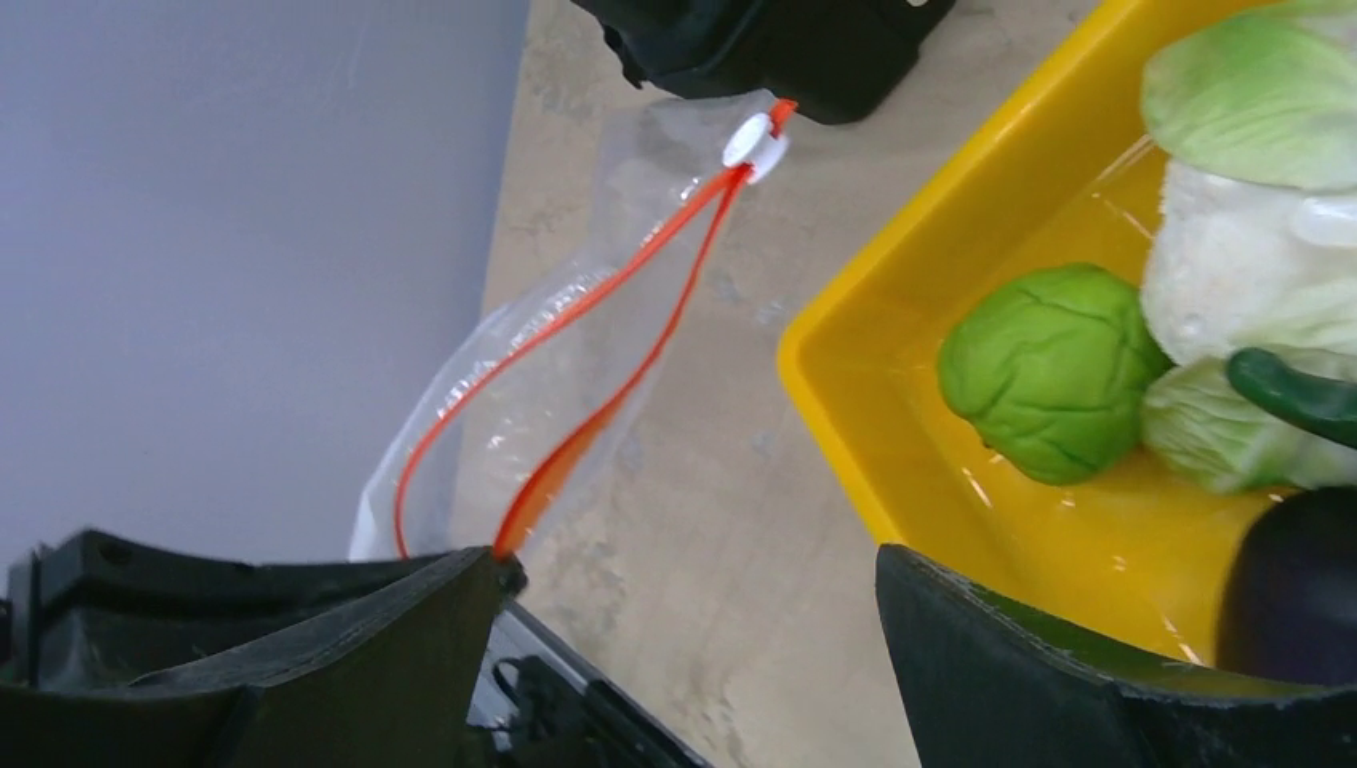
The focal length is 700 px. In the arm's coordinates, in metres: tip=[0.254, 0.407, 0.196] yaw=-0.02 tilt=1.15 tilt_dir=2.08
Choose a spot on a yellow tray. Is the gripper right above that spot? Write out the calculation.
Yellow tray: pixel (1109, 551)
Where the gripper would land: (1031, 538)
Gap right in the picture: about 0.026 m
Gap up in the picture: about -0.004 m
Picture right, in the arm's axes = (cos(yaw), sin(yaw)) = (cos(-0.02), sin(-0.02)) = (1.000, -0.020)
Picture up, in the arm's axes = (-sin(yaw), cos(yaw)) = (0.020, 1.000)
Move = gap right * picture right + gap up * picture up = 0.026 * (1.000, -0.020) + (-0.004) * (0.020, 1.000) = (0.026, -0.005) m
New position = tip + move = (0.254, 0.407) + (0.026, -0.005) = (0.280, 0.402) m
Distance to move = sqrt(0.026^2 + (-0.005)^2) = 0.026 m
Lined up (within 0.02 m)? 0.026 >= 0.02, so no
